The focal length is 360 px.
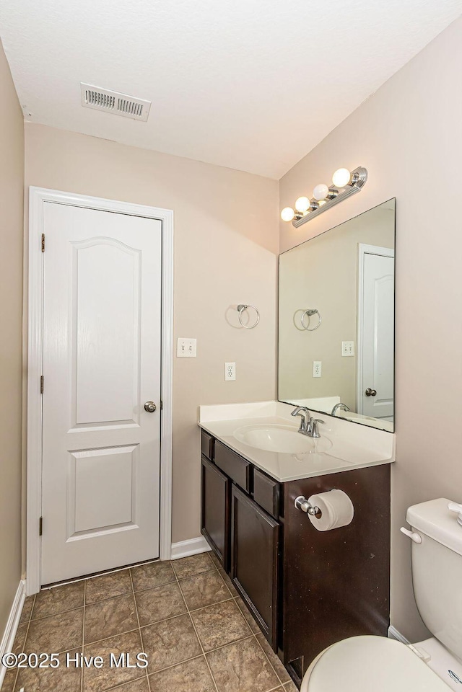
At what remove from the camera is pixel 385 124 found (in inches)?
62.7

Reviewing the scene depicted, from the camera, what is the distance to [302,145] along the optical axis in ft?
6.73

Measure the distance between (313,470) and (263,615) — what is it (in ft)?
2.00

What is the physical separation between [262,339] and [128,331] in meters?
0.85

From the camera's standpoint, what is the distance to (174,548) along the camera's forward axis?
7.07ft

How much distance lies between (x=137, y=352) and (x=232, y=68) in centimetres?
142

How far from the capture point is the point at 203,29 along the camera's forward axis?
4.35 feet

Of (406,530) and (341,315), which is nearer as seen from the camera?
(406,530)

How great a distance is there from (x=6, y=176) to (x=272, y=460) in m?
1.60

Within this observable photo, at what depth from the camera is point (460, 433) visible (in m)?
1.27

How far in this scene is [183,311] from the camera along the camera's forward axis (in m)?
2.16

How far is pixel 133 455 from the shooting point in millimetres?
2082

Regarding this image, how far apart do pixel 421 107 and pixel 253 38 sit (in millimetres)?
695

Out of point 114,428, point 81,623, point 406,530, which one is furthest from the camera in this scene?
point 114,428

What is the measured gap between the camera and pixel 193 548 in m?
2.20

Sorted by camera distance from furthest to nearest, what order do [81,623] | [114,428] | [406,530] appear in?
1. [114,428]
2. [81,623]
3. [406,530]

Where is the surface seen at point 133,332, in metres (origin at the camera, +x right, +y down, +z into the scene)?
(-0.55, -0.08, 2.06)

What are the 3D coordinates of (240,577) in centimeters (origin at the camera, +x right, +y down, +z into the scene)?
(4, 105, 165)

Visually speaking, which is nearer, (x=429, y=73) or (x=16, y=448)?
(x=429, y=73)

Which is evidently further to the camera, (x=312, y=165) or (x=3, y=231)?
(x=312, y=165)

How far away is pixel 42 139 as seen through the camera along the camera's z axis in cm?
188

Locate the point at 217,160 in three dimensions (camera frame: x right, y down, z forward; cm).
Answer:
(-8, -113, 222)

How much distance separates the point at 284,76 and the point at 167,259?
3.45 feet
